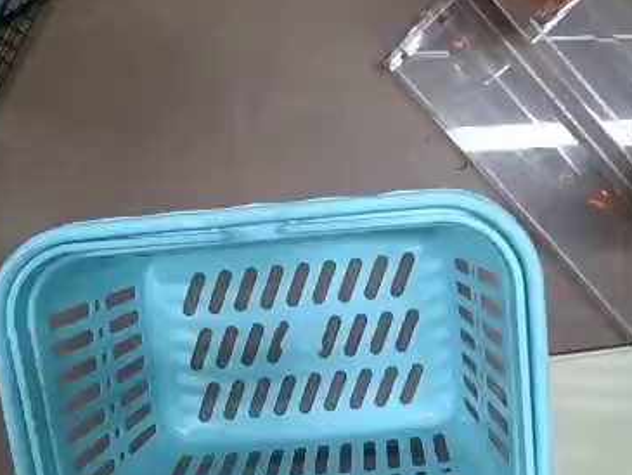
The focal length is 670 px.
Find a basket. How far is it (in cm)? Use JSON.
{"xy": [269, 229], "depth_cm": 38.4}
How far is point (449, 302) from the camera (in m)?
0.56
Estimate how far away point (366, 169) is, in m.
0.55
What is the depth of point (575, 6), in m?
0.52
